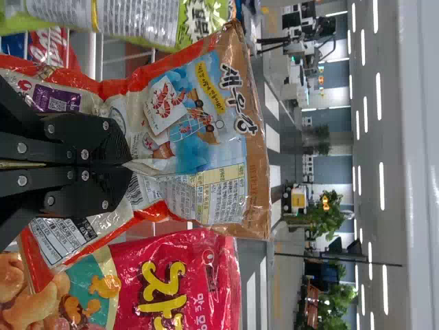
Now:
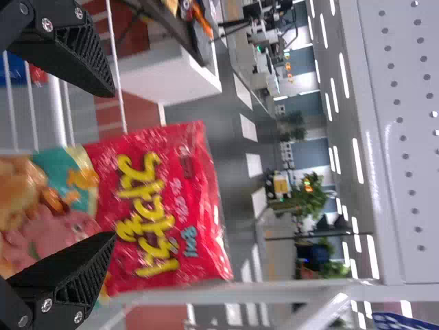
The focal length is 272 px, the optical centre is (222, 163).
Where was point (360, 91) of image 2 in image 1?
[415, 250]
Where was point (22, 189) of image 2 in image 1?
[45, 298]
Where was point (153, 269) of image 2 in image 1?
out of view
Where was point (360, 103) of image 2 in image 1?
[413, 264]
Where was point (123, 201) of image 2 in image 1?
[143, 316]
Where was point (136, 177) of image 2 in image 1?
[159, 288]
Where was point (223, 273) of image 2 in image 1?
out of view
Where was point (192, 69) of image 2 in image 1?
hidden
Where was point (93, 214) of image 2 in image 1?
[112, 328]
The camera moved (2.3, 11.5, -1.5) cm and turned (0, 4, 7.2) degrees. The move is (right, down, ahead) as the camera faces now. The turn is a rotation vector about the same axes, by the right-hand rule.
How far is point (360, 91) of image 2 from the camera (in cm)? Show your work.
Same point in image 1: (415, 250)
Lens distortion: small
Corrected for the turn = (415, 250) rotated by (0, -4, -7.2) degrees = (397, 223)
Parallax in y = 223 − 91 = 132 px
Pixels from centre = 223 − 163 = 60 px
Depth = (focal length × move down − pixels from centre × move ahead) / parallax = (272 × 11.5 − 60 × (-1.5)) / 132 = (3128 − (-90)) / 132 = 3218 / 132 = 24.4 cm
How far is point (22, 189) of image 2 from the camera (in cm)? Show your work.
Same point in image 1: (45, 298)
Lens distortion: small
Corrected for the turn = (45, 298) rotated by (0, -4, -7.2) degrees = (36, 328)
Parallax in y = 328 − 189 = 139 px
Pixels from centre = 328 − 163 = 165 px
Depth = (focal length × move down − pixels from centre × move ahead) / parallax = (272 × 11.5 − 165 × (-1.5)) / 139 = (3128 − (-247.5)) / 139 = 3375.5 / 139 = 24.3 cm
